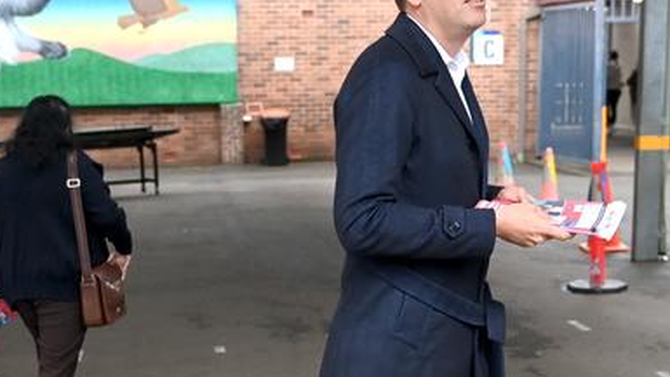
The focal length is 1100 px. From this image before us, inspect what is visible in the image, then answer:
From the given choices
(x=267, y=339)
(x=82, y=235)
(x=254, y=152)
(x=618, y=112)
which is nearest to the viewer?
(x=82, y=235)

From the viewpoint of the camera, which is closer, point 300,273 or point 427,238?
point 427,238

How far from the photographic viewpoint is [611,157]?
1981 cm

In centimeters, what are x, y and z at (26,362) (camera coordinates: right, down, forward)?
(-197, 111, 702)

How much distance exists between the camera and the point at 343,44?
1955 cm

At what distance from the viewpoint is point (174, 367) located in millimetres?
6828

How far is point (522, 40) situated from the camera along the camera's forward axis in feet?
64.6

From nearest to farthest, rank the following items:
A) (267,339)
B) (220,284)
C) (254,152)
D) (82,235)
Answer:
(82,235), (267,339), (220,284), (254,152)

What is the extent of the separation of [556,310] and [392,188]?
19.2ft

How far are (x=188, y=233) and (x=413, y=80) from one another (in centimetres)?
962

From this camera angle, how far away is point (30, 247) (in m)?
4.85

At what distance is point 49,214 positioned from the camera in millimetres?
4848

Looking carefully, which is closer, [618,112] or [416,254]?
[416,254]

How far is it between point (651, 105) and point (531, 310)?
9.32 feet

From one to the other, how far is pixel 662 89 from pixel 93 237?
6.56 metres

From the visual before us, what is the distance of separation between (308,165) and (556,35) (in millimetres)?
4754

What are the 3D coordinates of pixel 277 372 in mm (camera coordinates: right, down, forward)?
(-347, 1116, 6634)

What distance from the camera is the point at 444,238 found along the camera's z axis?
2.58 metres

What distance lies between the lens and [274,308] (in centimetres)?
837

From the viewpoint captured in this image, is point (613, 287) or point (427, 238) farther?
point (613, 287)

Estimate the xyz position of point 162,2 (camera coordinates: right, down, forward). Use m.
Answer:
(-2.92, -3.16, 18.89)

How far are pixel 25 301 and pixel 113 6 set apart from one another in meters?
14.5

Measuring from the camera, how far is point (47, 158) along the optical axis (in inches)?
191
